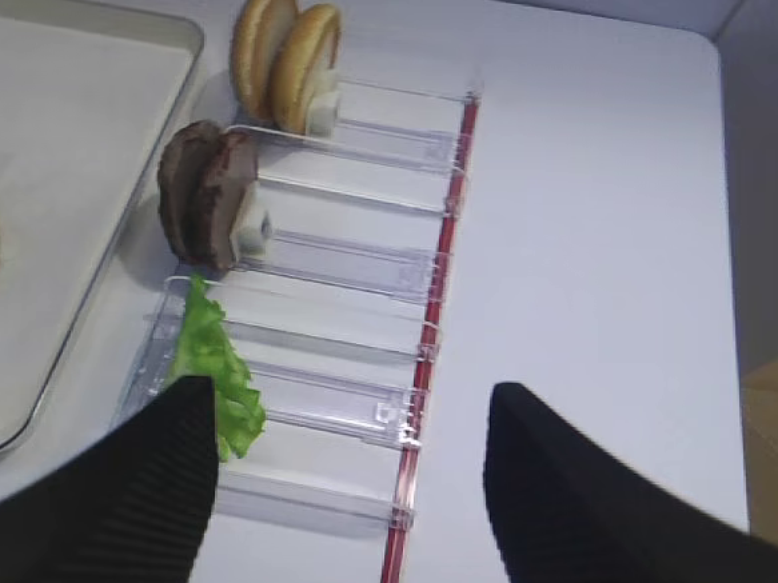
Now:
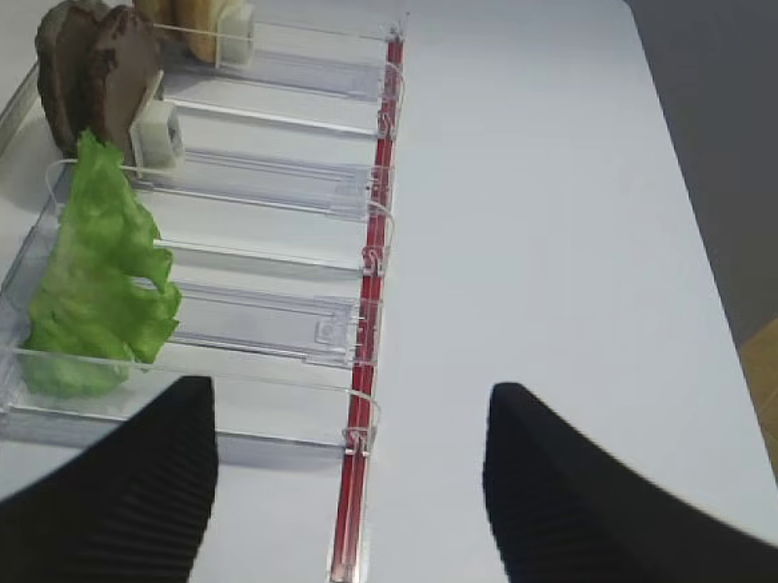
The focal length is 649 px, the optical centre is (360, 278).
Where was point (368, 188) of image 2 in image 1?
[429, 275]
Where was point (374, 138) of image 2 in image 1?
[440, 216]
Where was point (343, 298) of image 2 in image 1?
[398, 385]
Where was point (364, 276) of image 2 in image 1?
[418, 362]
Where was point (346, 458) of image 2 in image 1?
[390, 530]
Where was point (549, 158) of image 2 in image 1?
[602, 241]
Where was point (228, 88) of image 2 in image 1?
[315, 160]
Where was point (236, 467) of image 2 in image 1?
[305, 531]
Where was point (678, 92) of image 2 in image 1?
[762, 135]
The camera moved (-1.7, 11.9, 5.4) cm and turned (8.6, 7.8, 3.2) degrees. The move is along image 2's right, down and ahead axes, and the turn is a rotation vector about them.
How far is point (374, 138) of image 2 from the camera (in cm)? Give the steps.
Match in image 1: (440, 216)
Lens distortion: small
Without the rotation = (440, 216) rotated by (-8.6, -7.8, -3.2) degrees = (350, 312)
Parallax in y = 312 - 138 = 174 px
Pixels from centre = 312 - 278 = 34 px
Depth = (focal length * move down - pixels from centre * move ahead) / parallax = (649 * 11.9 - 34 * 5.4) / 174 = (7723.1 - 183.6) / 174 = 7539.5 / 174 = 43.3 cm
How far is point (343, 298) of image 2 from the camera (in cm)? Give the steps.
Match in image 1: (398, 385)
Lens distortion: small
Without the rotation = (398, 385) rotated by (-8.6, -7.8, -3.2) degrees = (318, 489)
Parallax in y = 489 - 298 = 191 px
Pixels from centre = 489 - 278 = 211 px
Depth = (focal length * move down - pixels from centre * move ahead) / parallax = (649 * 11.9 - 211 * 5.4) / 191 = (7723.1 - 1139.4) / 191 = 6583.7 / 191 = 34.5 cm
